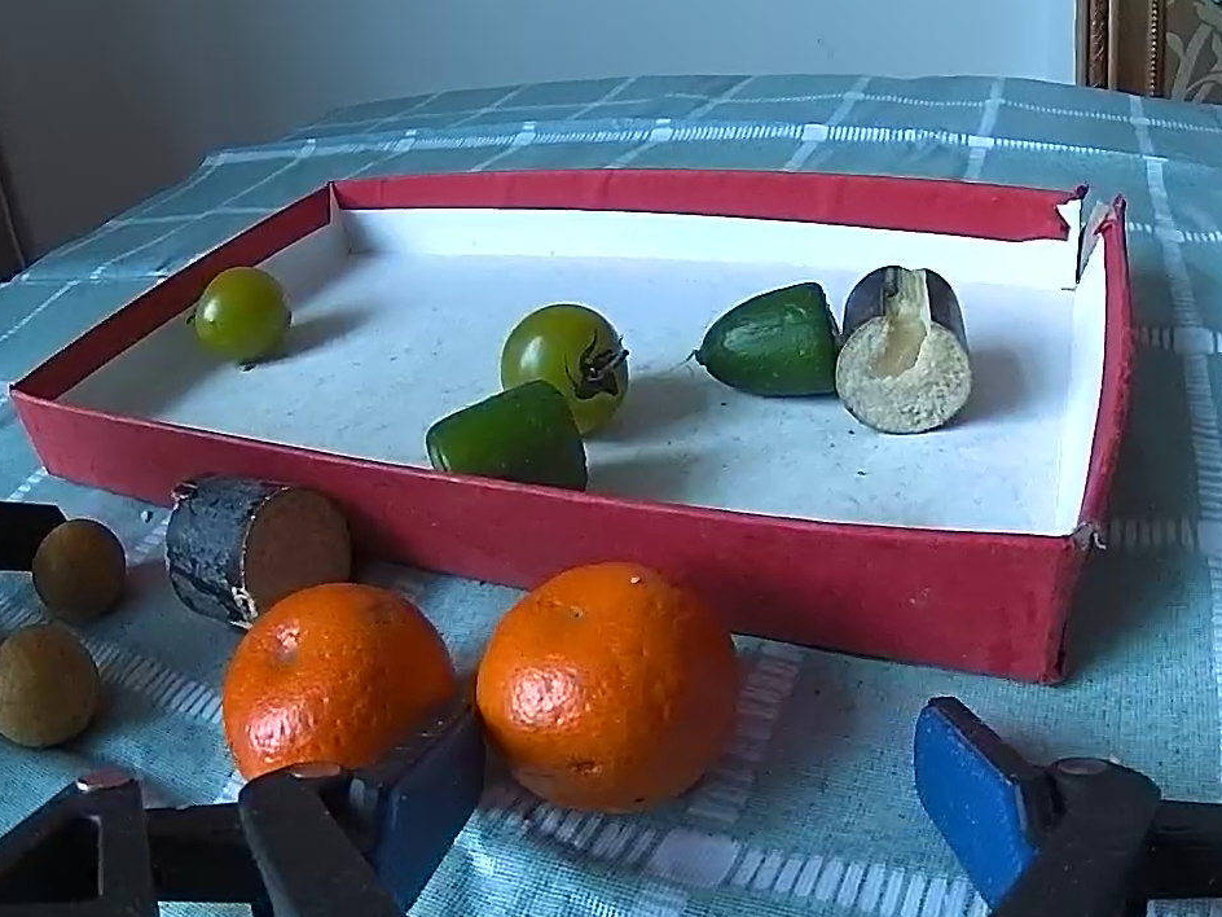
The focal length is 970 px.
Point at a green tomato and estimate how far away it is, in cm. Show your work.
Location: (563, 347)
Edges: (514, 329), (625, 393)
Size in pixels = √((625 − 514)² + (393 − 329)²) = 128 px
Real size ≈ 3.4 cm
Distance = focal length × real size ÷ size in pixels = 970 × 3.4 ÷ 128 = 25.8 cm
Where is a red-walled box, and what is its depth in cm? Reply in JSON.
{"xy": [944, 545], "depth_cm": 16.1}
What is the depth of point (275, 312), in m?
0.315
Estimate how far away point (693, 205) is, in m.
0.344
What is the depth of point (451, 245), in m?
0.383
